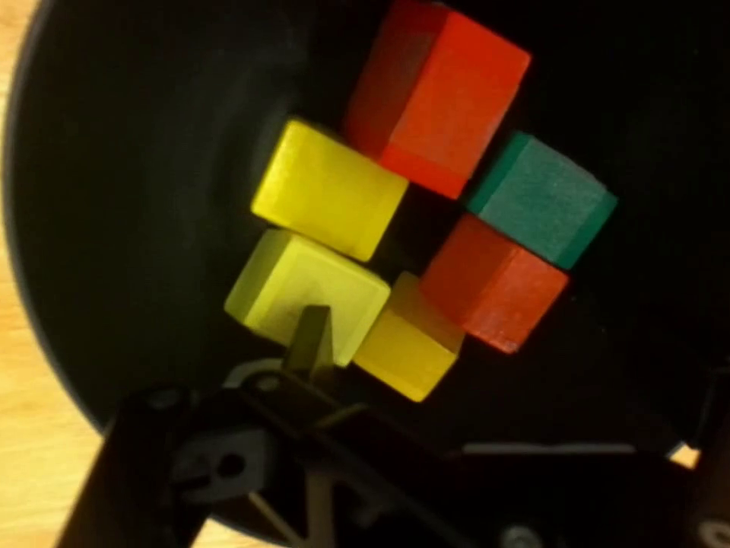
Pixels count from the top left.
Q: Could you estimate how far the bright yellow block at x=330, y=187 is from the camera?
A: 15.1 cm
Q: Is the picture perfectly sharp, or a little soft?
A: It is a little soft and slightly blurry.
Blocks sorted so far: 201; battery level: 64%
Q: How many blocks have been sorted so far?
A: 201 blocks
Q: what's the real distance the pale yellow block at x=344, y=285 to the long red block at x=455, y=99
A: 5.6 cm
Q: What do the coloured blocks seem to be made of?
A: They look like painted wood.
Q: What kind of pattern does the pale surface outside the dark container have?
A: It has a light wood-grain look.
